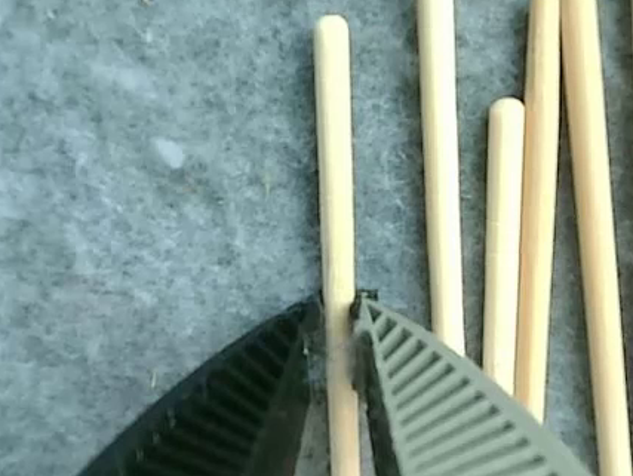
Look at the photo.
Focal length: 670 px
Prompt: How far back from the lens is the point at (x=71, y=390)? No need to be exact.
Response: I'd estimate 12 centimeters.

Prompt: How far back from the lens is the point at (x=135, y=226)? No need to be exact.
Response: I'd estimate 11 centimeters.

Prompt: How far back from the lens is the point at (x=433, y=131)? No need to be exact.
Response: I'd estimate 11 centimeters.

